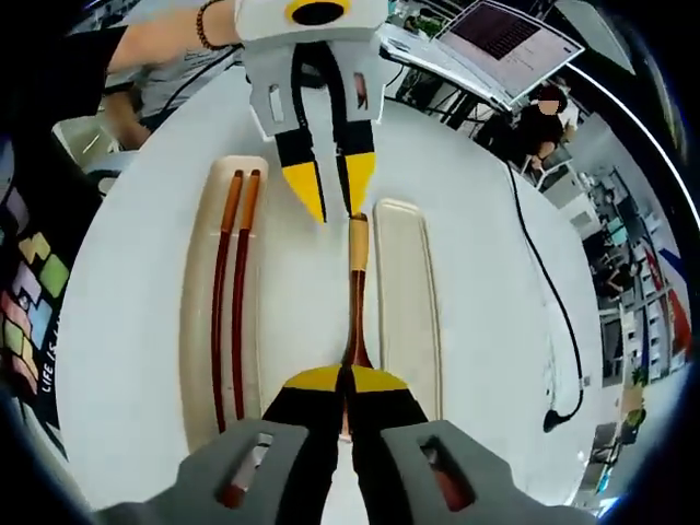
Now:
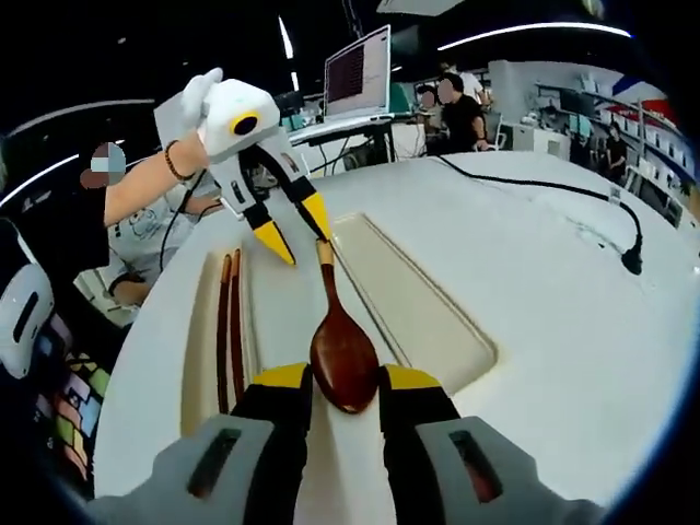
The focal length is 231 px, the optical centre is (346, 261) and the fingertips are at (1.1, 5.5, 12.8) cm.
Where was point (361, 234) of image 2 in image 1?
[408, 238]
